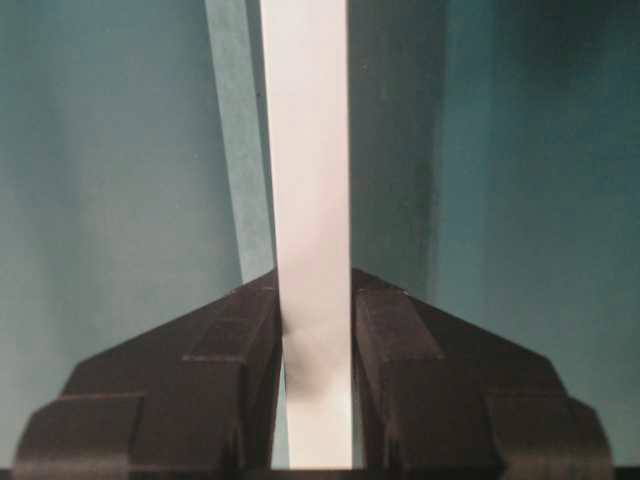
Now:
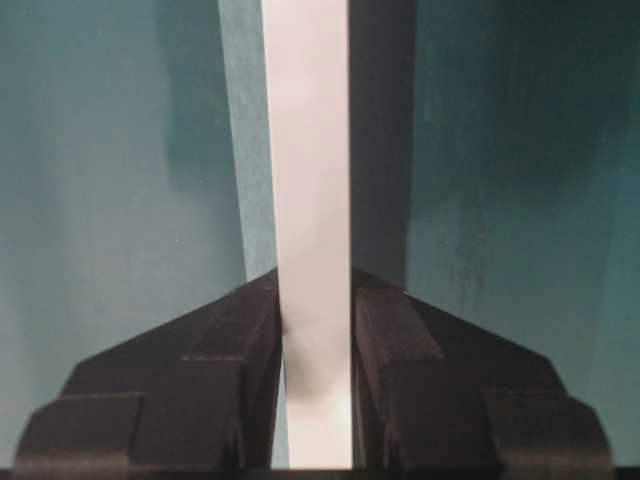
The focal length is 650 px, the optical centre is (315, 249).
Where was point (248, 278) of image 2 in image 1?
[236, 240]
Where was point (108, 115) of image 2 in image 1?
[114, 99]
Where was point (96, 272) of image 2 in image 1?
[105, 236]
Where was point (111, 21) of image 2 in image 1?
[116, 19]
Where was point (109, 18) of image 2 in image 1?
[114, 17]
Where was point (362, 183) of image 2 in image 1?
hidden
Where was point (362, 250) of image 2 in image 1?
hidden
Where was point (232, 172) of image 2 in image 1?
[221, 147]
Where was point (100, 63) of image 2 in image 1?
[107, 55]
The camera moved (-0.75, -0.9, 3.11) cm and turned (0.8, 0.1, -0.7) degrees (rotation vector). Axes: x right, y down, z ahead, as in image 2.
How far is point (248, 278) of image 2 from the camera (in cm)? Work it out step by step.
Same point in image 1: (236, 240)
Lens distortion: small
Without the rotation = (236, 240) rotated by (-0.8, -0.1, 0.7) degrees = (235, 248)
Shift in y = 248 - 278 = -30 px
Pixels from centre = 248 - 249 = -1 px
Depth = (focal length × move down - pixels from centre × move ahead) / shift = (650 × (-0.9) - (-1) × 3.11) / (-30) = (-585 - (-3.11)) / (-30) = -581.89 / (-30) = 19.4 cm
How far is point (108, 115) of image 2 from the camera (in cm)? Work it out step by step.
Same point in image 1: (114, 99)
Lens distortion: small
Without the rotation = (114, 99) rotated by (-0.8, -0.1, 0.7) degrees = (115, 106)
Shift in y = 106 - 115 = -9 px, too small to triangulate
Estimated depth ≈ 17.4 cm
